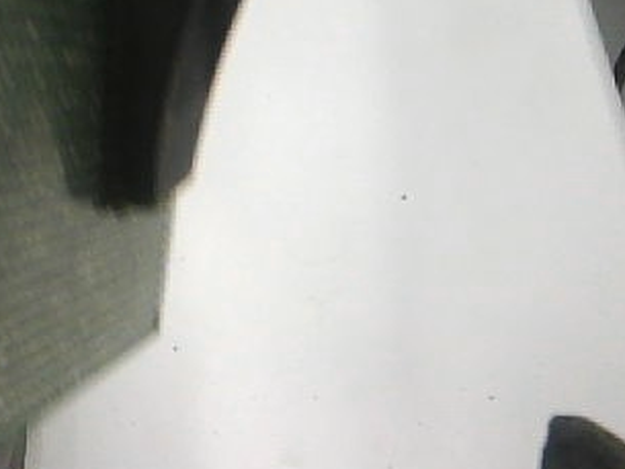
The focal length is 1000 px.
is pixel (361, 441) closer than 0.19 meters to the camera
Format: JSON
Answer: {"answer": false}
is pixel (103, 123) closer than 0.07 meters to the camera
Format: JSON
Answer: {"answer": false}
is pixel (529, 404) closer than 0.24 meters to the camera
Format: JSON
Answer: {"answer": false}
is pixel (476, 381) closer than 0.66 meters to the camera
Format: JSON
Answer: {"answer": true}
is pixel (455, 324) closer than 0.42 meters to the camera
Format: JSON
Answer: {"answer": true}
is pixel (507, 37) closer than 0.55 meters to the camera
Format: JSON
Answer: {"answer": true}
